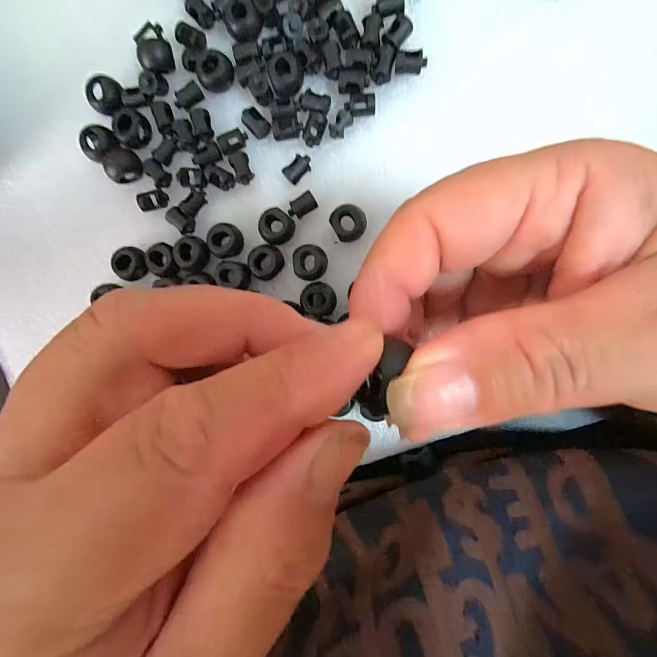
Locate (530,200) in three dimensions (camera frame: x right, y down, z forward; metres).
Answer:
(0.044, -0.028, 0.077)

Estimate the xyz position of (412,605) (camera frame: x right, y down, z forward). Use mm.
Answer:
(28, 94, 119)

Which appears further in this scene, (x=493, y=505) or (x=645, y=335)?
(x=493, y=505)

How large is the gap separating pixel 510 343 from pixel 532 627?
0.119m

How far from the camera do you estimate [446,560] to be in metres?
0.131

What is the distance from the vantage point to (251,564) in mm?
62

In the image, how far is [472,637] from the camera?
0.117m

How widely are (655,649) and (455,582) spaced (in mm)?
57

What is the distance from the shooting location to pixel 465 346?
0.238 ft

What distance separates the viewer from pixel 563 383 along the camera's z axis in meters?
0.068

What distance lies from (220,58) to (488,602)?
0.258 m

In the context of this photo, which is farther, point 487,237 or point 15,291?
point 15,291

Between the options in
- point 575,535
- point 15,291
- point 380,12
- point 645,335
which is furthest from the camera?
point 15,291

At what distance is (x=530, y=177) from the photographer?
77mm

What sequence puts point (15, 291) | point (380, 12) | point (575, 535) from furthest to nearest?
1. point (15, 291)
2. point (380, 12)
3. point (575, 535)

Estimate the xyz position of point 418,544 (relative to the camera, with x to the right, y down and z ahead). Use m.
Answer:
(0.034, 0.082, 0.134)

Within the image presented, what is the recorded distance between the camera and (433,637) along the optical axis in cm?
11.5

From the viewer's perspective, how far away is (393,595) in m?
0.121

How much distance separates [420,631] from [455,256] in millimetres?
119

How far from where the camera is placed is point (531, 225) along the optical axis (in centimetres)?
8.0

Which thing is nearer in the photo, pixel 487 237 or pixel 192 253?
pixel 487 237

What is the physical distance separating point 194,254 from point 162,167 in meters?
0.051
